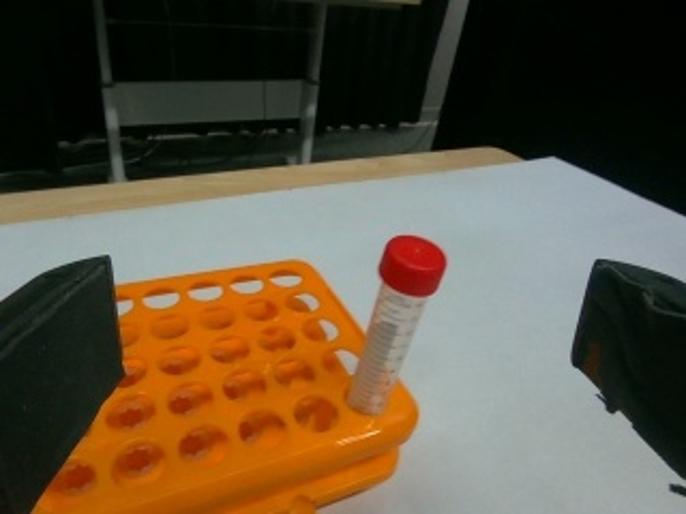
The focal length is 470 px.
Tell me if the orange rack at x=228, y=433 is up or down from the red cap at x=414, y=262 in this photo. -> down
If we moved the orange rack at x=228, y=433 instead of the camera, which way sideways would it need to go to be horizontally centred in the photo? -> right
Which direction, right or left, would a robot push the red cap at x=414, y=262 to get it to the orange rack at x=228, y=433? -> left
